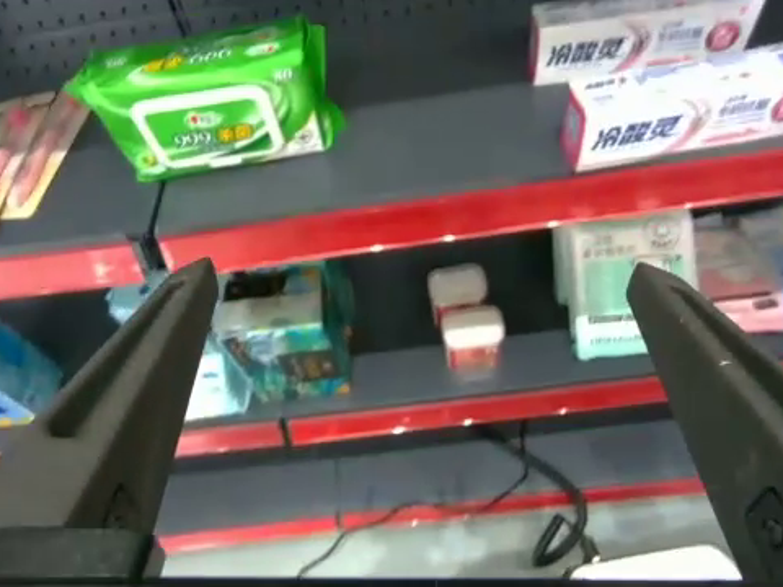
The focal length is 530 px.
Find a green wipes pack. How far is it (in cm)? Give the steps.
Position in the image: (207, 103)
Opposite edges: (103, 121), (323, 81)
Size in pixels = √((323 - 103)² + (121 - 81)²) = 224 px
True size ≈ 18.5 cm
Distance = focal length · true size / size in pixels = 530 · 18.5 / 224 = 43.8 cm
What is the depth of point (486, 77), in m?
0.532
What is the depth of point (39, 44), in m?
0.619
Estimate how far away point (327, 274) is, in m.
0.704
